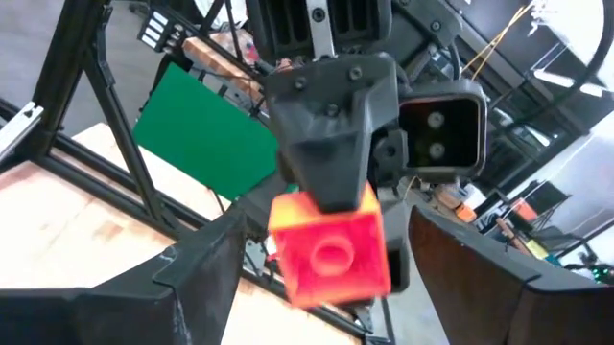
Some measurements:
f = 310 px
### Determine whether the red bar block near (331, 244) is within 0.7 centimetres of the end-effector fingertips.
nope

